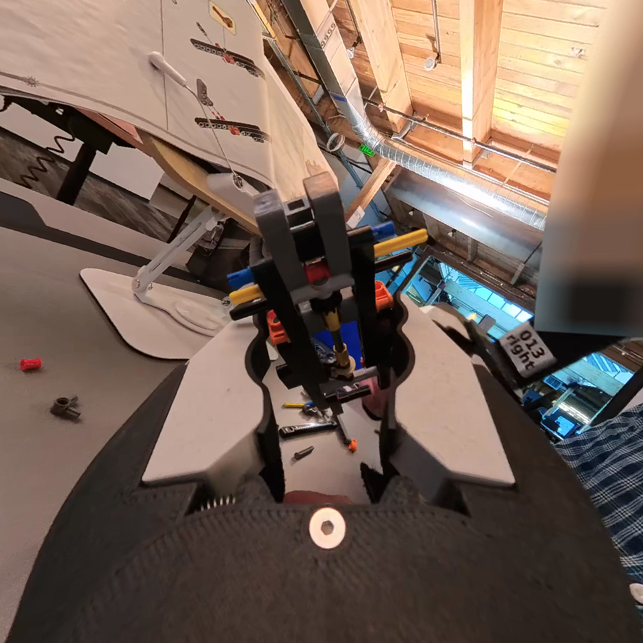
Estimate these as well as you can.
deeper object, the silver duct at pixel (450, 185) vs the grey table at pixel (41, 449): silver duct
depth at the lego assembly at pixel (312, 282) (mm): 102
distance camera to the surface at (231, 352) (mm): 96
the open instruction booklet at pixel (134, 77) z-depth (mm): 208
the surface at (570, 430) z-depth (mm): 4541
